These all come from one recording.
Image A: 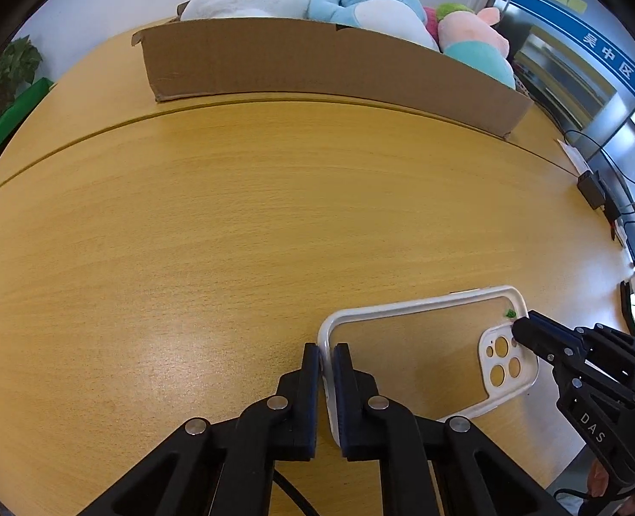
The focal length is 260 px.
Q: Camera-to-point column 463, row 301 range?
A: 15.1 centimeters.
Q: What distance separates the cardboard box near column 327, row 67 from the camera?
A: 19.7 centimeters.
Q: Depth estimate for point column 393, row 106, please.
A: 24.4 centimeters.
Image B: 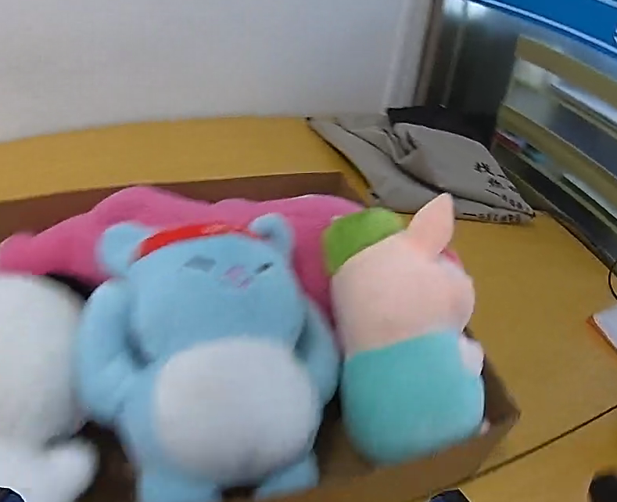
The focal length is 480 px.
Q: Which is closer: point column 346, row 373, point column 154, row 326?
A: Point column 154, row 326.
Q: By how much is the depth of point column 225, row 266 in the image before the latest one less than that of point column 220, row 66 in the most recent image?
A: 71.7 centimeters.
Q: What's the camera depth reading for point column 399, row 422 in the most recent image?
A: 28.5 centimeters.
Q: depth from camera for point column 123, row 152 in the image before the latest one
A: 18.0 centimeters.
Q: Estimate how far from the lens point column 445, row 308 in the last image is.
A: 30.8 centimeters.
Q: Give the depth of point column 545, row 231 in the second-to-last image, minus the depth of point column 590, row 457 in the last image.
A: -16.7 centimeters.
